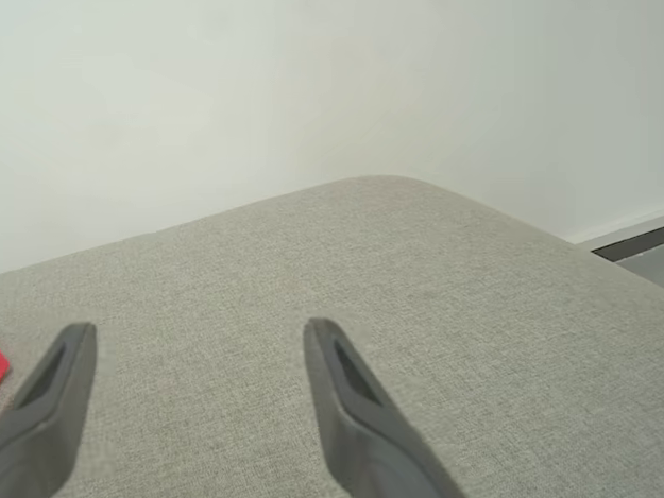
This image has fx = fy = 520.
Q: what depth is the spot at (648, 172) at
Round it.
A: about 36 in
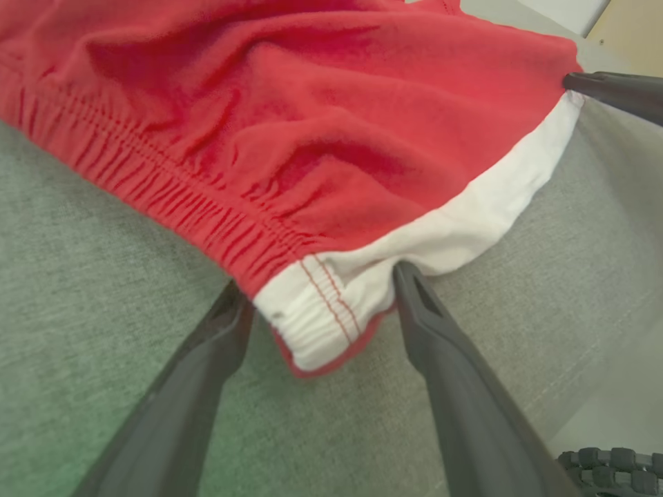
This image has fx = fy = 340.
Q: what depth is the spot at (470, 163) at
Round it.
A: about 7 in
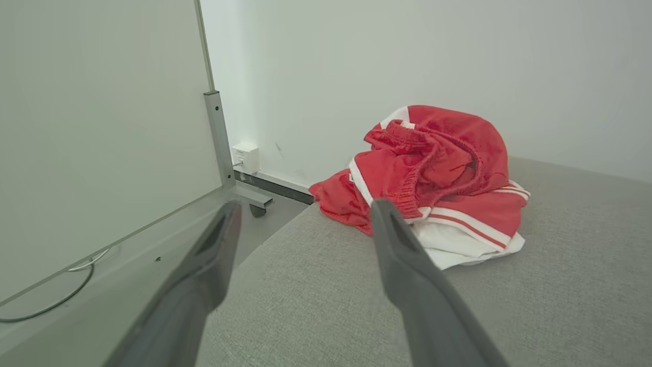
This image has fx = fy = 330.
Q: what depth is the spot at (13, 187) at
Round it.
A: about 23 in
